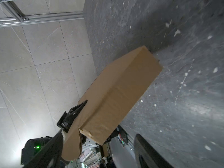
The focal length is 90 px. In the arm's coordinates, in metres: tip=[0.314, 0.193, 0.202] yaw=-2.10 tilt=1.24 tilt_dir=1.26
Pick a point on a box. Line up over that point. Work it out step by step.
Box: at (122, 90)
Where the gripper would land: (212, 91)
Error right in the picture ≈ -0.052 m
Error up in the picture ≈ -0.004 m
Picture right, in the arm's axes = (cos(yaw), sin(yaw)) = (cos(-2.10), sin(-2.10)) = (-0.505, -0.863)
Picture up, in the arm's axes = (-sin(yaw), cos(yaw)) = (0.863, -0.505)
Move = error right × picture right + error up × picture up = -0.052 × (-0.505, -0.863) + (-0.004) × (0.863, -0.505) = (0.023, 0.047) m
Target = tip + move = (0.314, 0.193) + (0.023, 0.047) = (0.337, 0.240) m
Length of the move = √(0.023² + 0.047²) = 0.052 m
Lined up already (within 0.02 m)? 0.052 ≥ 0.02, so no
